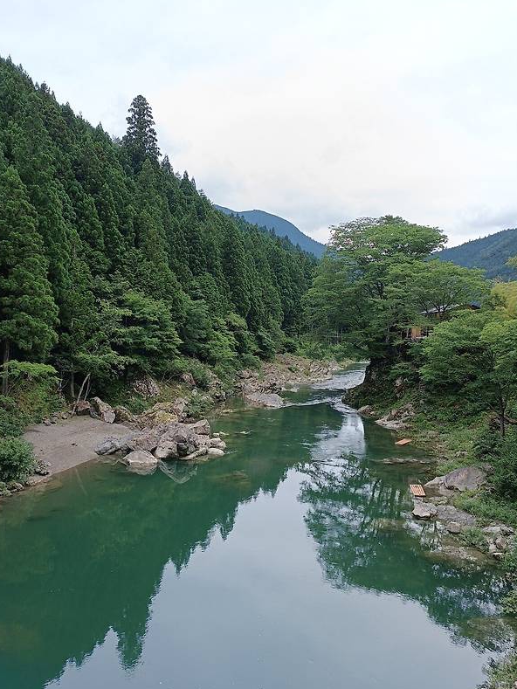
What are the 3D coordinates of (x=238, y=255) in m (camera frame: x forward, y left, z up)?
(51.59, 2.09, 9.45)

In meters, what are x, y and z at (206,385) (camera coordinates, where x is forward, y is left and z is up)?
(35.40, 3.77, -2.96)

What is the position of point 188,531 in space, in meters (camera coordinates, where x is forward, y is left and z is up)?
(15.20, 2.17, -5.76)

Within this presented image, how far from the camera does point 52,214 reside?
83.1 ft

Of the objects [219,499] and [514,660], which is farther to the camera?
[219,499]

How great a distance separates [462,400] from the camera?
2546 cm

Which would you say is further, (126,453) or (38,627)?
(126,453)

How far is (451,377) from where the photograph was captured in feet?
75.3

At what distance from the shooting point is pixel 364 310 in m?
32.3

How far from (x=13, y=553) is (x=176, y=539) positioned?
4.41 metres

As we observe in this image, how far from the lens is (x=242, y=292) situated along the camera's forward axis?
164 ft

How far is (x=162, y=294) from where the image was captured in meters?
34.4

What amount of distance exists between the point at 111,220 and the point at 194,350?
1138 centimetres

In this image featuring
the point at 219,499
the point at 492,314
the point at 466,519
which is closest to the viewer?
the point at 466,519

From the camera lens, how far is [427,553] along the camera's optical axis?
41.8ft

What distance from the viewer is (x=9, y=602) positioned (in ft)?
34.8

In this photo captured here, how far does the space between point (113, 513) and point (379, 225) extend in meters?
25.0

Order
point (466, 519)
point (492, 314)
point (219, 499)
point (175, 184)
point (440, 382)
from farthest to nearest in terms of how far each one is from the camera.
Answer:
point (175, 184), point (440, 382), point (492, 314), point (219, 499), point (466, 519)

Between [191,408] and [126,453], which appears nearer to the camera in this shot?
[126,453]

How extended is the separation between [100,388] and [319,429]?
492 inches

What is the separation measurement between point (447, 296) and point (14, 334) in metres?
22.2

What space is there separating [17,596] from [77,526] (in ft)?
12.7

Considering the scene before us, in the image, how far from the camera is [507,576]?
11.2 meters
